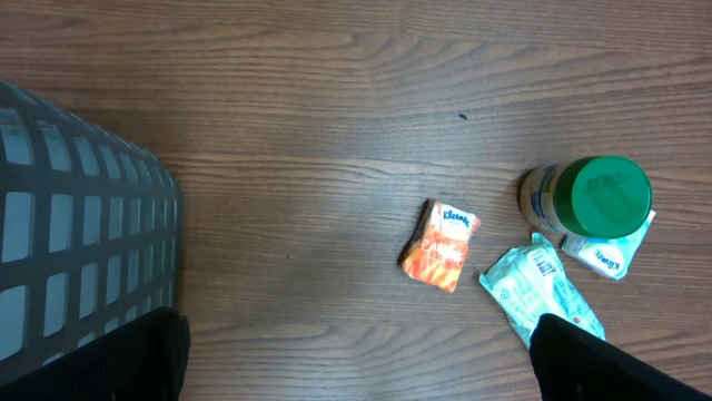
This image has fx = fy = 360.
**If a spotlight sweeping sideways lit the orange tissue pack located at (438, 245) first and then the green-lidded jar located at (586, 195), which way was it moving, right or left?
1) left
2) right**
2)

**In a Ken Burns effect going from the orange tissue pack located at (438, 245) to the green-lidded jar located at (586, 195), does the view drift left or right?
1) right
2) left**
1)

